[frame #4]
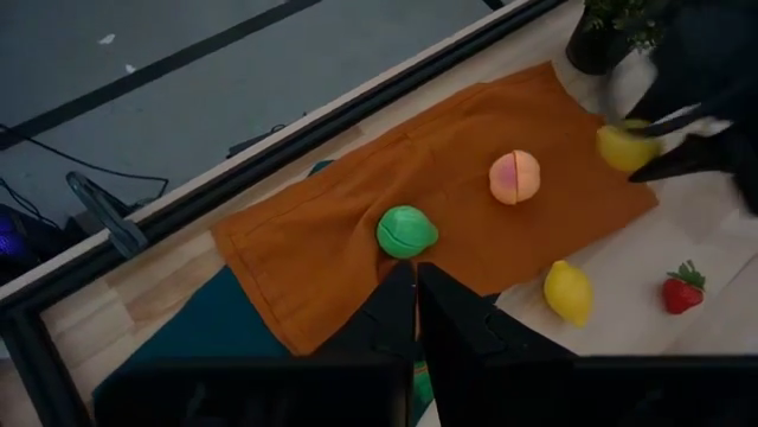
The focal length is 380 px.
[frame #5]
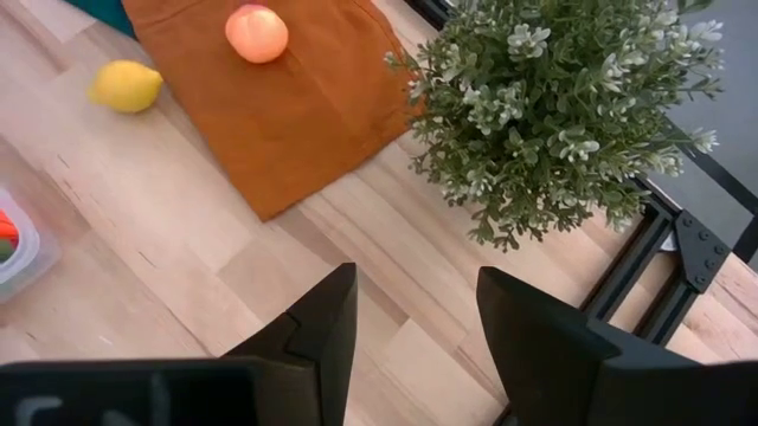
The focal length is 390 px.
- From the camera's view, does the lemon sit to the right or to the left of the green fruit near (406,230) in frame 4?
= right
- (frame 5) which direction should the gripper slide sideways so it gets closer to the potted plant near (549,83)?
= right
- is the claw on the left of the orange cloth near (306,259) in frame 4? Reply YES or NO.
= NO
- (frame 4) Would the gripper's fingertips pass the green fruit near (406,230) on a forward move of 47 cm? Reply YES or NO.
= YES
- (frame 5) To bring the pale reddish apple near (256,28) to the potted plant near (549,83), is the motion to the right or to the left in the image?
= right
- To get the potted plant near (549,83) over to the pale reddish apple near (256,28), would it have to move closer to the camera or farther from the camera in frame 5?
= farther
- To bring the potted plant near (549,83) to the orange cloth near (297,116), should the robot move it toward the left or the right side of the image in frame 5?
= left
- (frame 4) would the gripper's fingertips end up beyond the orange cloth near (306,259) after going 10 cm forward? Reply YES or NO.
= NO
